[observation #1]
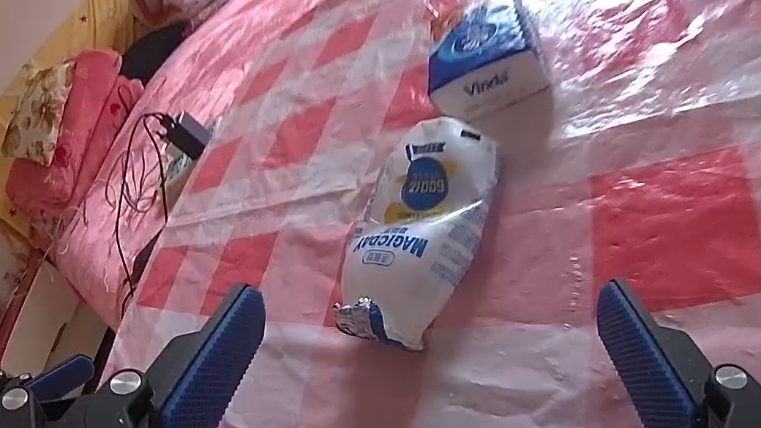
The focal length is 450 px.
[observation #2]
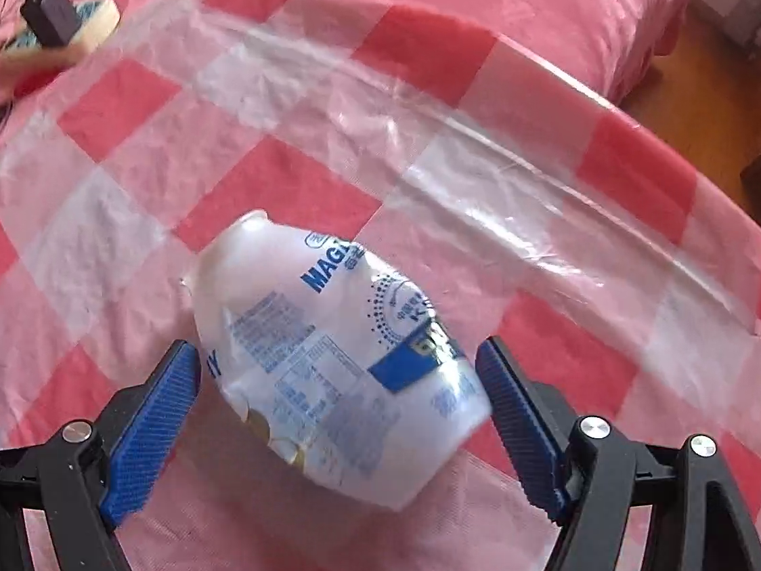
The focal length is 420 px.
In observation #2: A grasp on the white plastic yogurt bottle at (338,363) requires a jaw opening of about 56 mm.
